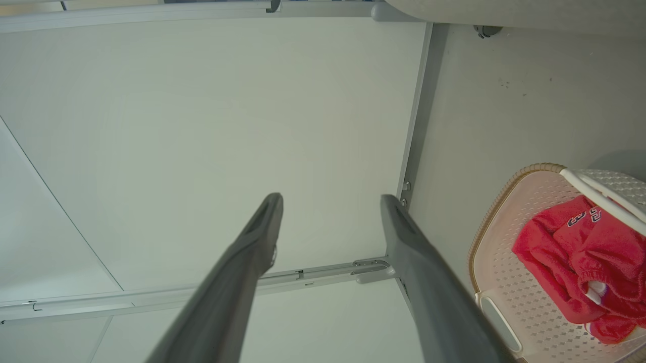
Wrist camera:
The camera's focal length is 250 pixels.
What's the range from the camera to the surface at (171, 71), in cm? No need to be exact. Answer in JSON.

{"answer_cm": 64}

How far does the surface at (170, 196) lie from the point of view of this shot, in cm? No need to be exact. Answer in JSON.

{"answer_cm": 83}

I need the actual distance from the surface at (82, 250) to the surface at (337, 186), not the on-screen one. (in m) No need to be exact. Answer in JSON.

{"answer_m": 0.98}

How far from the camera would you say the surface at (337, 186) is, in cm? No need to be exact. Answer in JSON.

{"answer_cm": 91}

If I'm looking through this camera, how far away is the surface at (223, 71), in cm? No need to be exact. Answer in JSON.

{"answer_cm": 66}

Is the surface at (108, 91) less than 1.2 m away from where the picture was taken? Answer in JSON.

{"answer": true}

